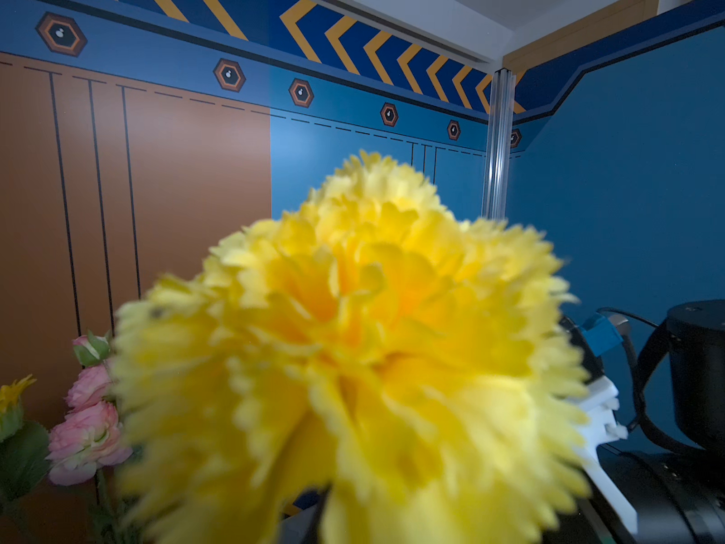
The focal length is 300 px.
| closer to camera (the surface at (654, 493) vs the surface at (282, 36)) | surface at (654, 493) |
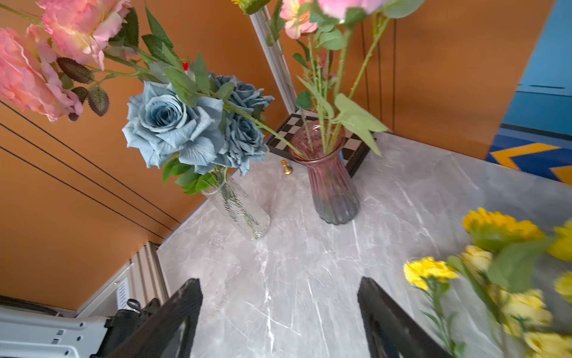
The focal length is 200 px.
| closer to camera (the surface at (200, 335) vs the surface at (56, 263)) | surface at (200, 335) |
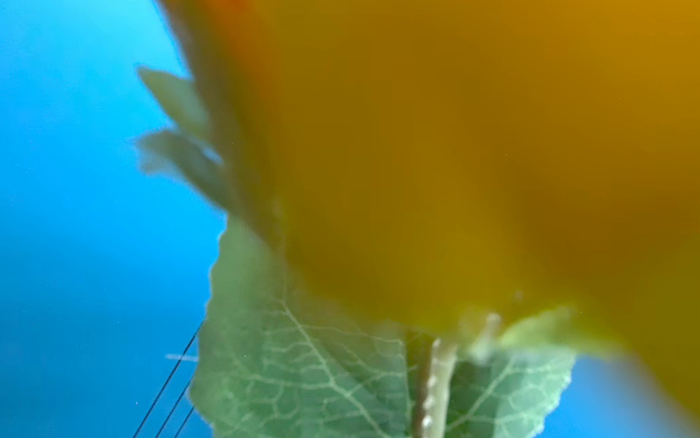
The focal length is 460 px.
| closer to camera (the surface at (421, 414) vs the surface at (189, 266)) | surface at (421, 414) |
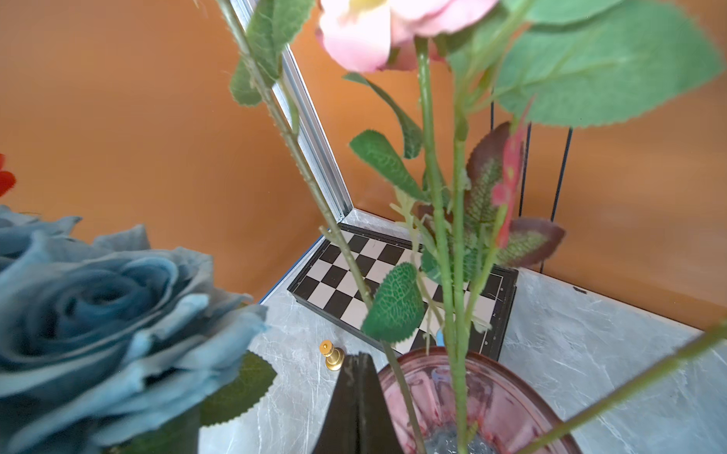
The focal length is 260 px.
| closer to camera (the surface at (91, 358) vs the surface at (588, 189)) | surface at (91, 358) |
